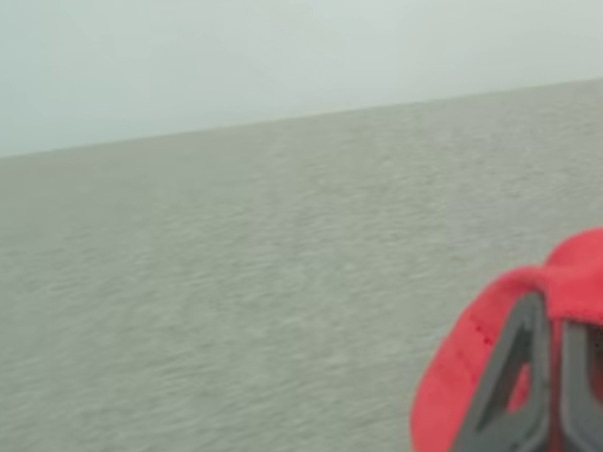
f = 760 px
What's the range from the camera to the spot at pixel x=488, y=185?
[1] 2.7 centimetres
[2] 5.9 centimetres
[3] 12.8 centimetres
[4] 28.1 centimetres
4
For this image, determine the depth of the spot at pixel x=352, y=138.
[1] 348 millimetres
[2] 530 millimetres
1
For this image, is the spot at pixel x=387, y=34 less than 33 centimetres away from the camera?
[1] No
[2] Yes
1
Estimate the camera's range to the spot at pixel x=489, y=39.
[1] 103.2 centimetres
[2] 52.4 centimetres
2
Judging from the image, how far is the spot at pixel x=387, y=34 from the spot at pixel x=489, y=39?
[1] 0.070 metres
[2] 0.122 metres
1
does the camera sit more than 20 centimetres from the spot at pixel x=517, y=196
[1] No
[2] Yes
2
